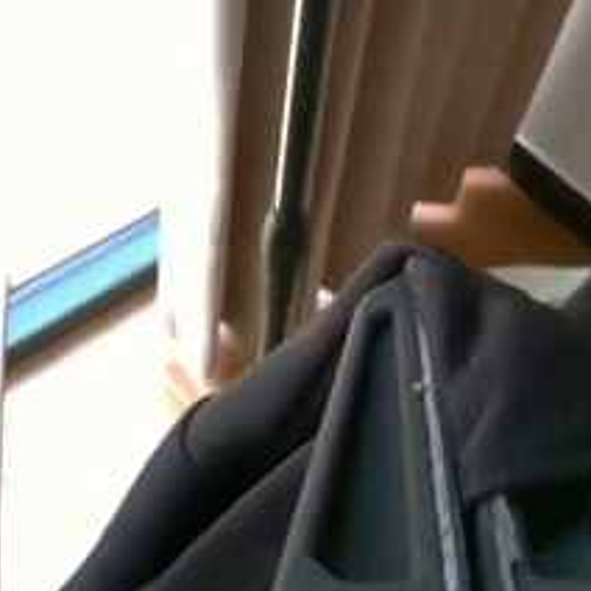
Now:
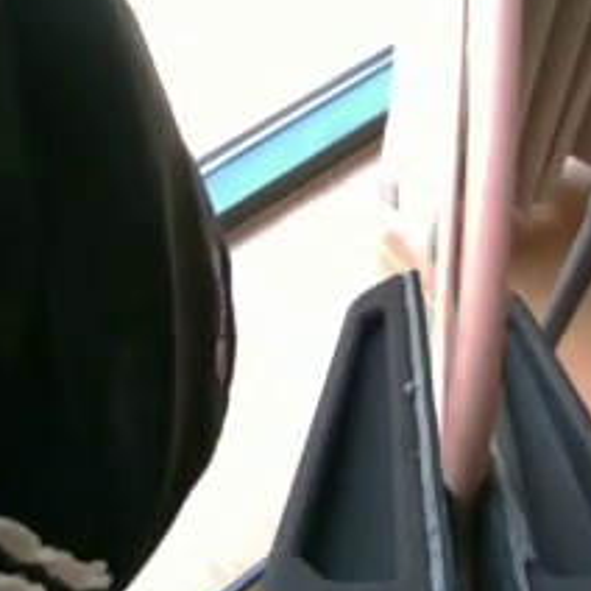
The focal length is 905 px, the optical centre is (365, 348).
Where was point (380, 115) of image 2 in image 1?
[152, 262]
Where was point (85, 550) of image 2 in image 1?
out of view
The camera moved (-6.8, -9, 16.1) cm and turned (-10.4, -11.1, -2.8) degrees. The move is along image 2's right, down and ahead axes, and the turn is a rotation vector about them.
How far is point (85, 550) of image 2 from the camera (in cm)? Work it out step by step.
In image 1: out of view, so can't triangulate
Depth by eye ~ 38.0 cm
